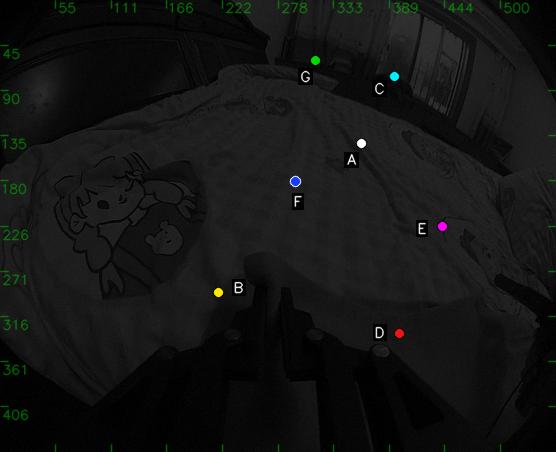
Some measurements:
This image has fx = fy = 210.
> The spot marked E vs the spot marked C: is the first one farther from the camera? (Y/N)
N.
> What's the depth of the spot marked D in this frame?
0.140m.
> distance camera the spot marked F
0.317m.
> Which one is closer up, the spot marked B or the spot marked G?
The spot marked B.
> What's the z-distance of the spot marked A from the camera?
0.529m.
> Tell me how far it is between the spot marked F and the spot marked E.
0.328m.
